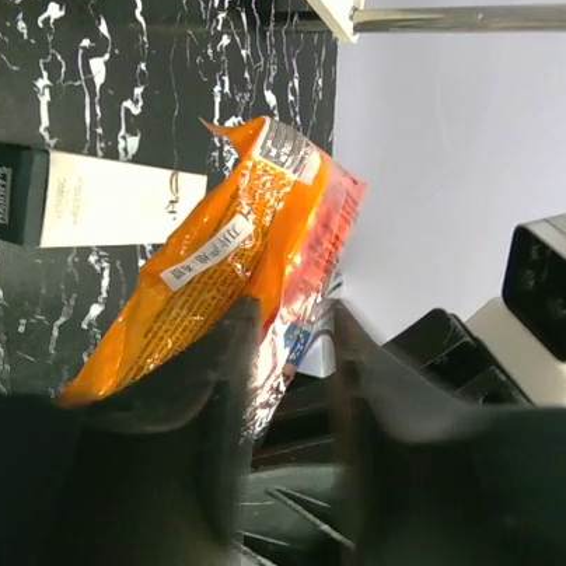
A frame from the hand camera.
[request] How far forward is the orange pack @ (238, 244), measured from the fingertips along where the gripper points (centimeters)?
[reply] 2.0 centimeters ahead.
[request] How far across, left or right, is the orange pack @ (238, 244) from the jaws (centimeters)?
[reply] For the orange pack @ (238, 244): 1.6 centimeters to the left.
